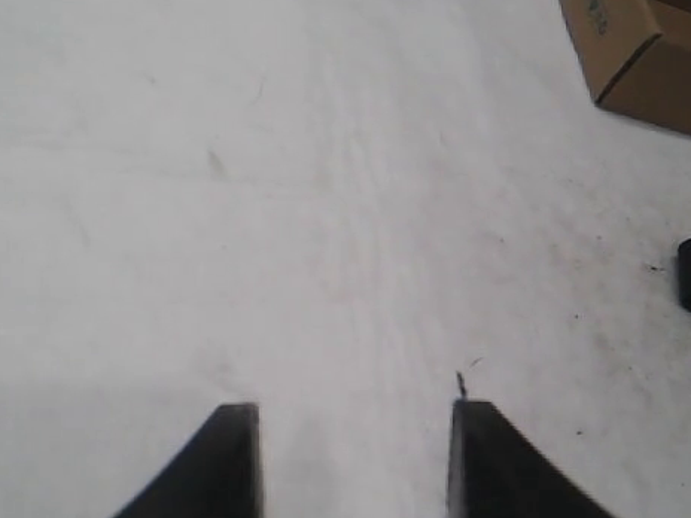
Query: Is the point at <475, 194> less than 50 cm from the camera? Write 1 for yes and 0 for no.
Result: 1
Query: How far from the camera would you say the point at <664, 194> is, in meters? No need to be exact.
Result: 0.38 m
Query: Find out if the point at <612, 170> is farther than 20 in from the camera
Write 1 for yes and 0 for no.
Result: 0
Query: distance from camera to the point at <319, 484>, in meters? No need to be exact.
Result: 0.22 m
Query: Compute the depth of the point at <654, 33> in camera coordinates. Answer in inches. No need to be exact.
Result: 15 in
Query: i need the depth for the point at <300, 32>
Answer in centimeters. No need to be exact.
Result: 34 cm
